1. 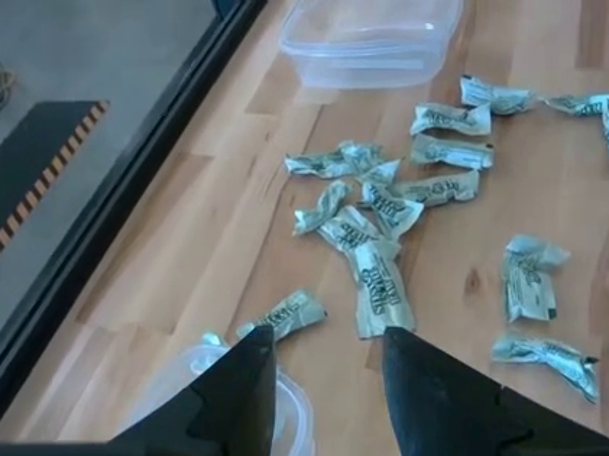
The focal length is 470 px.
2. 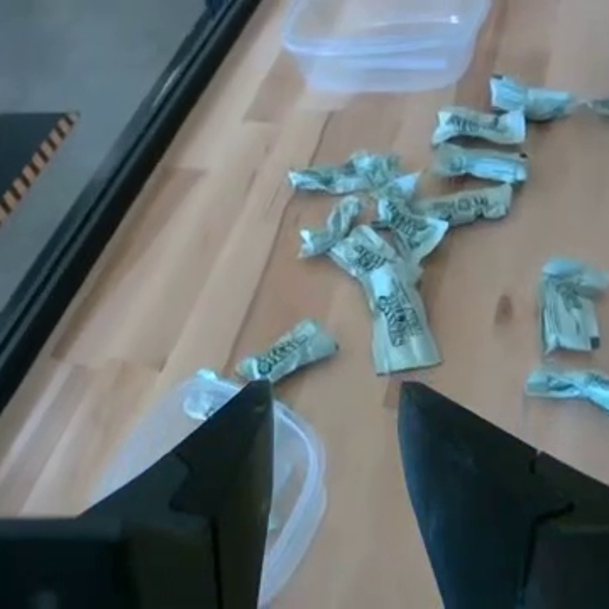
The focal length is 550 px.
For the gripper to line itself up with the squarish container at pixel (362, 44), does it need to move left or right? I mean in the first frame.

right

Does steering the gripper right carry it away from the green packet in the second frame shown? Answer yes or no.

No.

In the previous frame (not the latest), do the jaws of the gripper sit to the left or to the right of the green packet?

left

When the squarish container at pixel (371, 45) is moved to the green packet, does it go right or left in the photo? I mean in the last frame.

right

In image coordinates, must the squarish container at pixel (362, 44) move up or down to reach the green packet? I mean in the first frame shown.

down

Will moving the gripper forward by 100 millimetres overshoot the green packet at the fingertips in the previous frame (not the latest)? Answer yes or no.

No.

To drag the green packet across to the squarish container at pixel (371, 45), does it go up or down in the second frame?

up

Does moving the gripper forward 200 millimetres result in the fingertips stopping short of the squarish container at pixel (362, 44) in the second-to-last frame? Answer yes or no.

Yes.

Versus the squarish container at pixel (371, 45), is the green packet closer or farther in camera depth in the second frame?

closer

